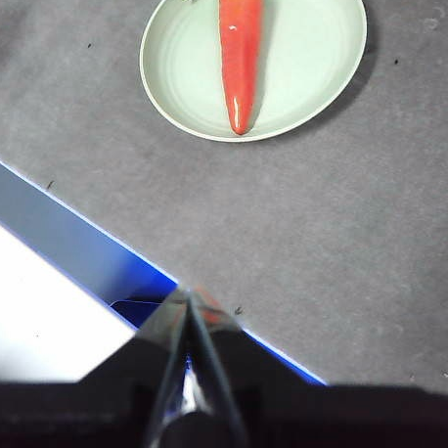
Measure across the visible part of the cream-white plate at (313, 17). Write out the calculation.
True size: about 19.6 cm
Edge pixels: (140, 60), (359, 60)
Size in pixels = 359 - 140 = 219 px
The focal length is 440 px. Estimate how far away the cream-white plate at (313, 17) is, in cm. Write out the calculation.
Depth = focal length * true size / size in pixels = 440 * 19.6 / 219 = 39.4 cm
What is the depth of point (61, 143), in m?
0.440
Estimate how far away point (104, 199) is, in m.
0.408
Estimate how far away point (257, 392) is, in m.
0.063
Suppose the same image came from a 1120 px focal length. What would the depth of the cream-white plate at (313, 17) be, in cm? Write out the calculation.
Depth = focal length * true size / size in pixels = 1120 * 19.6 / 219 = 100.2 cm
